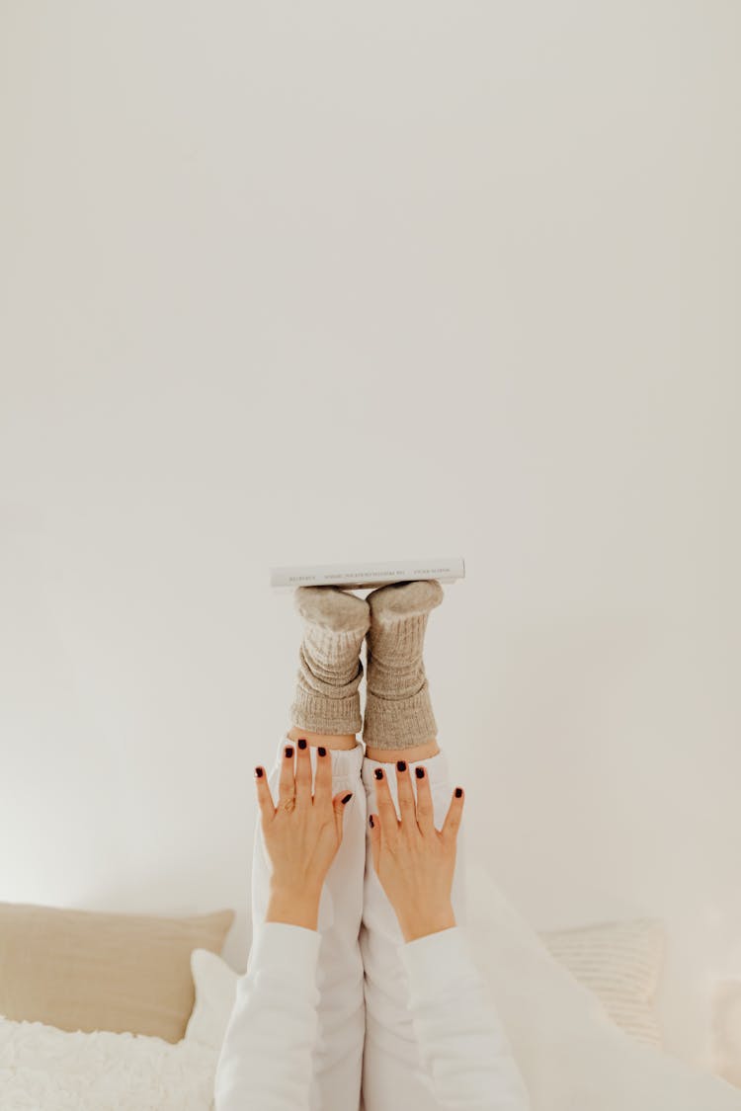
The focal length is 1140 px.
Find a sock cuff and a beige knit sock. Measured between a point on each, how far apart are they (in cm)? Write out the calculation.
Sock cuff: pixel (399, 720), depth ≈ 140.7 cm
Beige knit sock: pixel (399, 666), depth ≈ 139.8 cm
Offset in the image plane ≈ 6.8 cm
Depth offset = 140.7 - 139.8 = 0.9 cm
Straight-line distance = sqrt(offset in the image plane^2 + depth offset^2) = sqrt(6.8^2 + 0.9^2) = 6.9 cm
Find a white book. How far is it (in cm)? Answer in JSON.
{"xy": [368, 574], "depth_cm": 131.2}
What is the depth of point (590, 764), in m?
1.838
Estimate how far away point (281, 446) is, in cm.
188.5
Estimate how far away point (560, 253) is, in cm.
186.9
